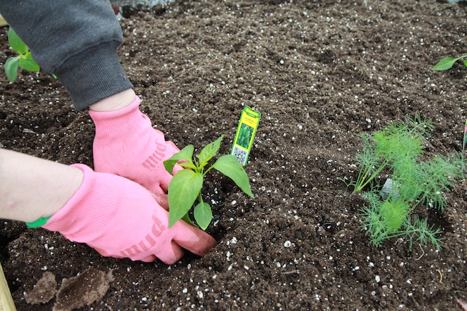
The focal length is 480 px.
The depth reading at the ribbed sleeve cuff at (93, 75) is 27.3 in.
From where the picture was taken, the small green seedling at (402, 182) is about 27.2 in away.
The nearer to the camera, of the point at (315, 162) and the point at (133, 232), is the point at (133, 232).
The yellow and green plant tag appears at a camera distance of 27.4 in.
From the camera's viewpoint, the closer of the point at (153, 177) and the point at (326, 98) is the point at (153, 177).
